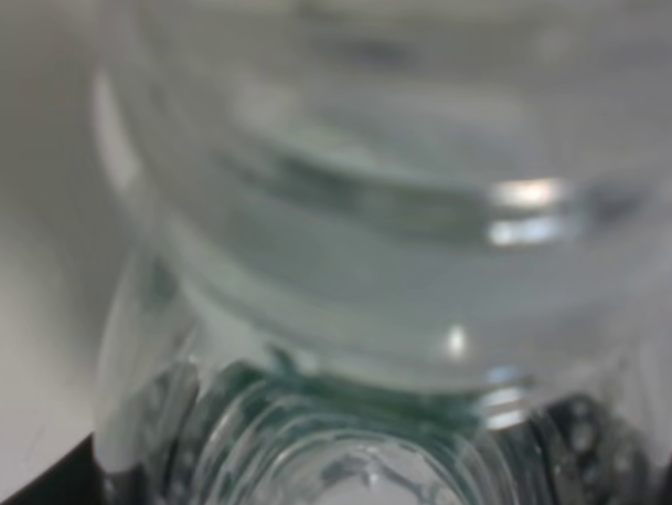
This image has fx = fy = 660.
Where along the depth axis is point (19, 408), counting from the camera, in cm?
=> approximately 19.7 cm
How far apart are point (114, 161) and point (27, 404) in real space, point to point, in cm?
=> approximately 8.2 cm
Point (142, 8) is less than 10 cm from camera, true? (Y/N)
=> N
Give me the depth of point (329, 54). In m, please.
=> approximately 0.252 m
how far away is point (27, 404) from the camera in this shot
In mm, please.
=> approximately 198 mm
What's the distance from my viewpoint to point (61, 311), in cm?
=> approximately 20.8 cm
